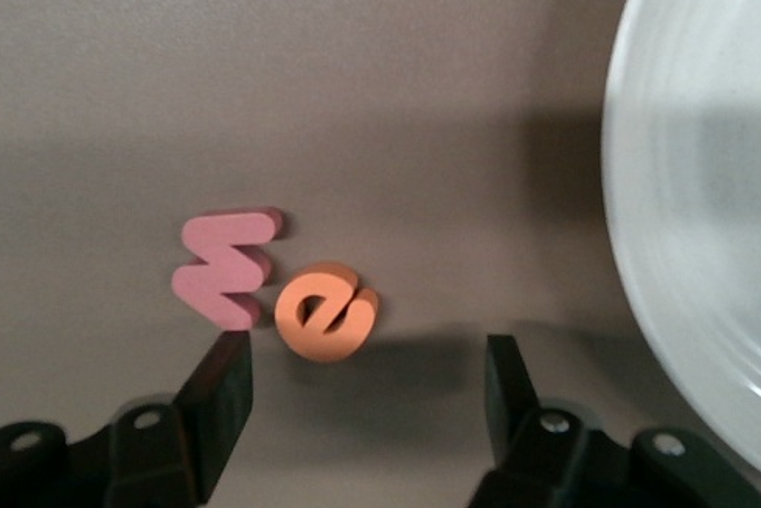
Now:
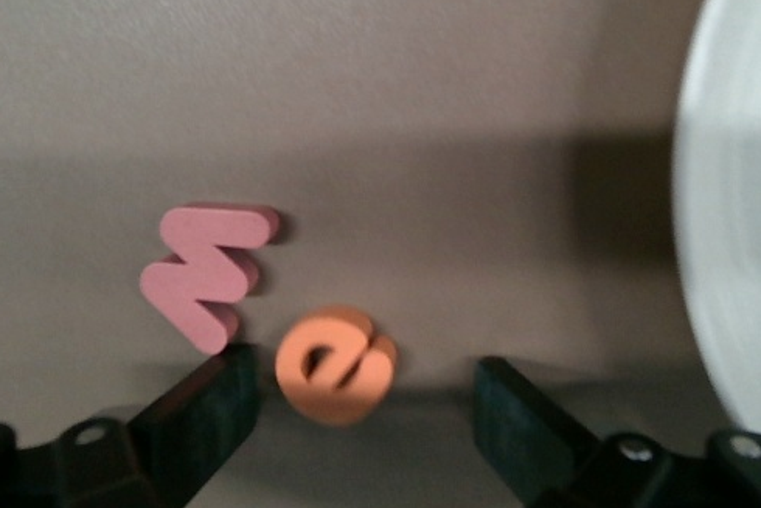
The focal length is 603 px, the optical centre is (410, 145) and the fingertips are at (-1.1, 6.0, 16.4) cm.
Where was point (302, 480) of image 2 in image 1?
[298, 409]
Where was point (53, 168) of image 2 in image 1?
[76, 147]
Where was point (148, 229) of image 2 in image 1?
[168, 226]
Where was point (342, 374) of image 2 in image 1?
[331, 319]
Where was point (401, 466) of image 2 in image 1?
[382, 395]
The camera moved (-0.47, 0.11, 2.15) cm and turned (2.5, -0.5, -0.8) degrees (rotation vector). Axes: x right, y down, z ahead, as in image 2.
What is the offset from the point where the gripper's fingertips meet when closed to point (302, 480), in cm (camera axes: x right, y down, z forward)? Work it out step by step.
In image 1: (298, 409)
Lens distortion: small
With the camera's turn undone = (298, 409) rotated by (-2.5, 0.5, 0.8) degrees = (297, 439)
Shift in y = 439 - 480 = -41 px
Pixels from centre = 439 - 145 = 294 px
Depth = (focal length * move down - pixels from centre * move ahead) / shift = (603 * 0.11 - 294 * 2.15) / (-41) = (66.33 - 632.1) / (-41) = -565.77 / (-41) = 13.8 cm
Right of the camera = (x - centre x) * depth / focal length = (302 - 410) * 13.8 / 603 = -2.5 cm
Down from the camera = (y - centre y) * depth / focal length = (480 - 145) * 13.8 / 603 = 7.7 cm
From the fingertips = (right, down, depth) - fingertips = (-2.5, 7.7, 13.8) - (-1.1, 6.0, 16.4) = (-1.4, 1.7, -2.6) cm
Is that point where the fingertips would close? maybe
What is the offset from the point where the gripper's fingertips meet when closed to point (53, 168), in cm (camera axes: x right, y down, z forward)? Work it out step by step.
In image 1: (76, 147)
Lens distortion: small
With the camera's turn undone = (76, 147) rotated by (-2.5, 0.5, 0.8) degrees = (82, 169)
Shift in x = 82 - 53 = 29 px
Pixels from centre = 82 - 410 = -328 px
Depth = (focal length * move right - pixels from centre * move ahead) / shift = (603 * (-0.47) - (-328) * 2.15) / 29 = (-283.41 - (-705.2)) / 29 = 421.79 / 29 = 14.5 cm
Right of the camera = (x - centre x) * depth / focal length = (53 - 410) * 14.5 / 603 = -8.6 cm
Down from the camera = (y - centre y) * depth / focal length = (168 - 145) * 14.5 / 603 = 0.6 cm
From the fingertips = (right, down, depth) - fingertips = (-8.6, 0.6, 14.5) - (-1.1, 6.0, 16.4) = (-7.5, -5.4, -1.9) cm
Is that point where the fingertips would close? no
